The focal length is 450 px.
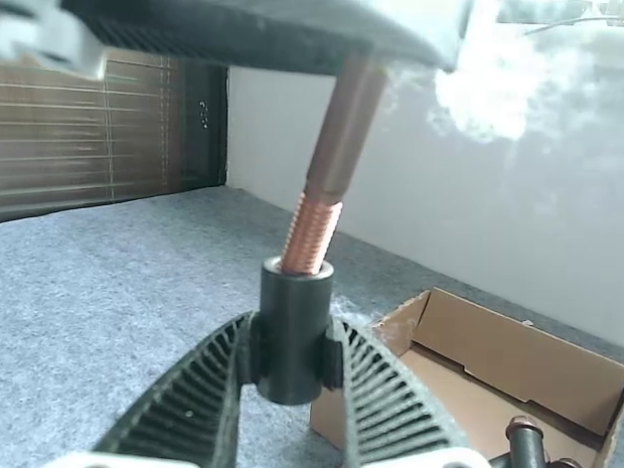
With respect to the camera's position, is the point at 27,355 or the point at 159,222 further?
the point at 159,222

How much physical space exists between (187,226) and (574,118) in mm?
467

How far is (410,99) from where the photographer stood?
1.712 ft

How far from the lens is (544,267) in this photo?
17.94 inches

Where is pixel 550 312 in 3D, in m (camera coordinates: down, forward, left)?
(0.080, 0.461, -0.243)

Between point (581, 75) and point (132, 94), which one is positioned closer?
point (581, 75)

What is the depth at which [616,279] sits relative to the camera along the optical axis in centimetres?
41.3

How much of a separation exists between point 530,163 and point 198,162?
0.524 meters

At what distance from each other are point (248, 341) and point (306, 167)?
0.570 meters

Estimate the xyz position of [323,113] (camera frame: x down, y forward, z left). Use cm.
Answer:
(-16.4, 61.9, -1.6)

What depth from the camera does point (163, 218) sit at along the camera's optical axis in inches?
25.25

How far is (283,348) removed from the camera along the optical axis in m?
0.114

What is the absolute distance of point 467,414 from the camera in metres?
0.317

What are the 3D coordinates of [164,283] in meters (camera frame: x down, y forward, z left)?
(0.051, 0.468, 0.151)

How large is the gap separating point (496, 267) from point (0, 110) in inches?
24.40

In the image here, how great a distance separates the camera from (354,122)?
95 millimetres

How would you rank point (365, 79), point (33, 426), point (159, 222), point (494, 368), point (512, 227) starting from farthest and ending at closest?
point (159, 222)
point (512, 227)
point (494, 368)
point (33, 426)
point (365, 79)

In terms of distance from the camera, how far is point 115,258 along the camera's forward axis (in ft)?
1.686

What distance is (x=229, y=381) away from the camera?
0.096 m

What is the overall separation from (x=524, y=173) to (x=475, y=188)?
0.176 ft

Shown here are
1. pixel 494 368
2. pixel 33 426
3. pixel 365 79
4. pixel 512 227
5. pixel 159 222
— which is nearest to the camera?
pixel 365 79

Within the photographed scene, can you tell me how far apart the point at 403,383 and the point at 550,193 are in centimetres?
41.2

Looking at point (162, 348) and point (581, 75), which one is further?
point (581, 75)
